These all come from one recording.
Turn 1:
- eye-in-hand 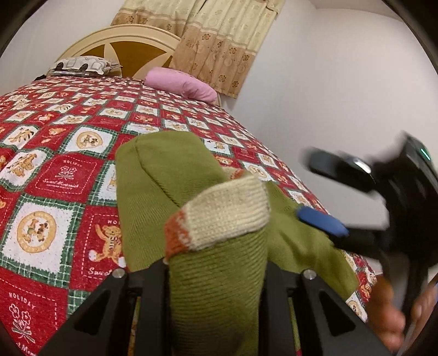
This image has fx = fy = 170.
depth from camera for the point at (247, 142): 610 mm.
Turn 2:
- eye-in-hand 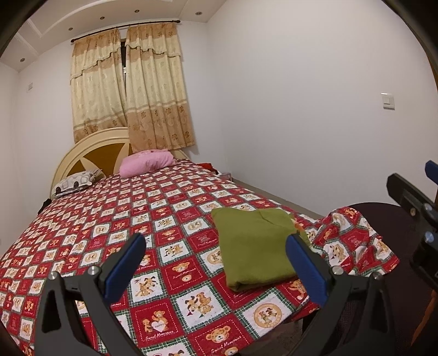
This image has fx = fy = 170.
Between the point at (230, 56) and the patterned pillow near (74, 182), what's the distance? 2309 mm.
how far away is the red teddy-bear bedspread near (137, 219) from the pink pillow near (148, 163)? 922 mm.
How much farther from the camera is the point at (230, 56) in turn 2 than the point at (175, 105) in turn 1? 950 mm.
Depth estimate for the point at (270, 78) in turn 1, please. 1603 mm.
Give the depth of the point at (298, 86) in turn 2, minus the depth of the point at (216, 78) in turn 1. -315 mm.
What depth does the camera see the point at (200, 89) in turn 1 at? 1030 mm.
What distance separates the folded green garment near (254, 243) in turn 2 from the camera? 335 mm.
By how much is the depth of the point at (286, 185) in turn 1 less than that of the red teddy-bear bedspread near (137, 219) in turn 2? 221 mm.
